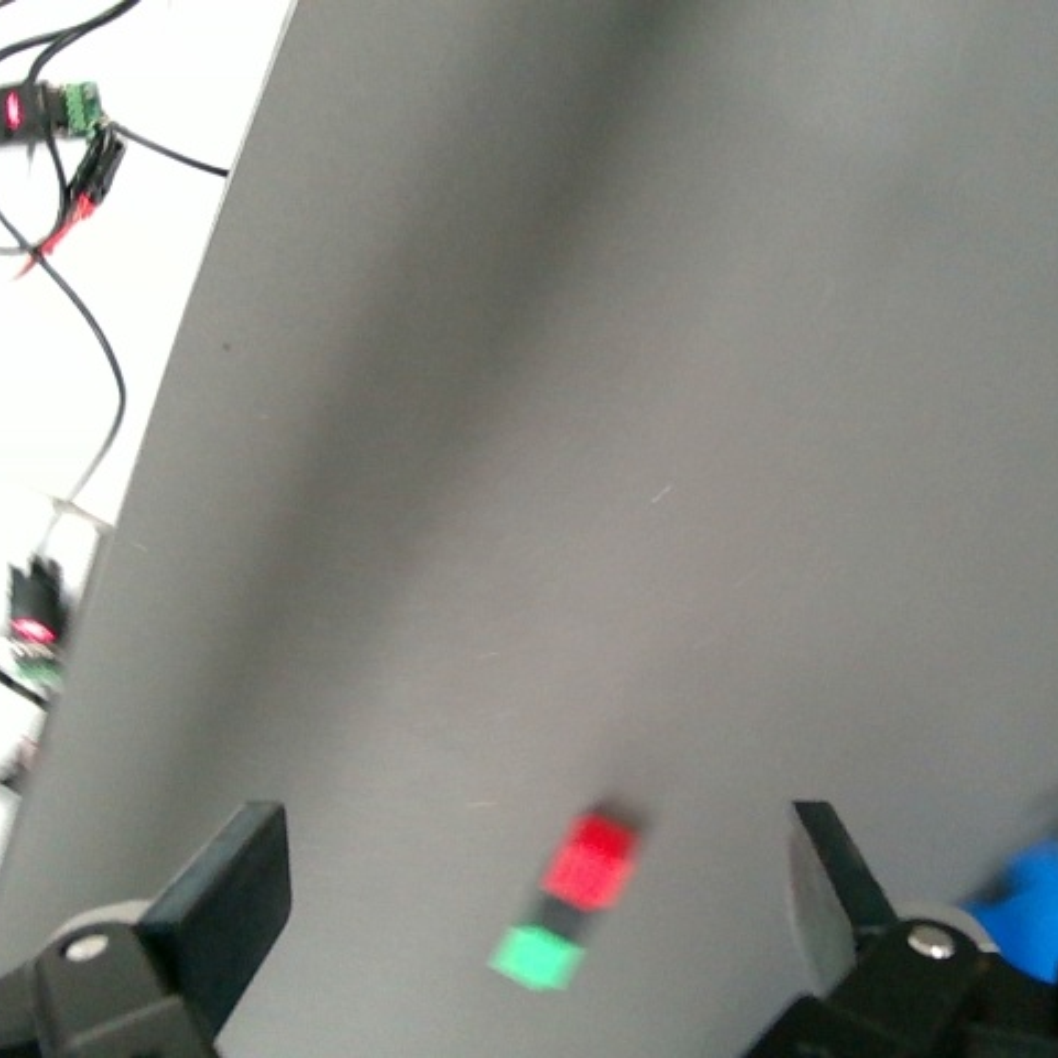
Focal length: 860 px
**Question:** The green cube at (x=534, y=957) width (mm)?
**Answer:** 52 millimeters.

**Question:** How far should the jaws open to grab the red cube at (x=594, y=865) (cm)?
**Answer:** 4.9 centimeters.

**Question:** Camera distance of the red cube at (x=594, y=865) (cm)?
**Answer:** 55.1 centimeters.

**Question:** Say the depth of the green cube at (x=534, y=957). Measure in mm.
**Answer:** 578 millimeters.

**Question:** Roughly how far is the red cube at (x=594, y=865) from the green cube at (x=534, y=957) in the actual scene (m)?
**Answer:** 0.088 meters.

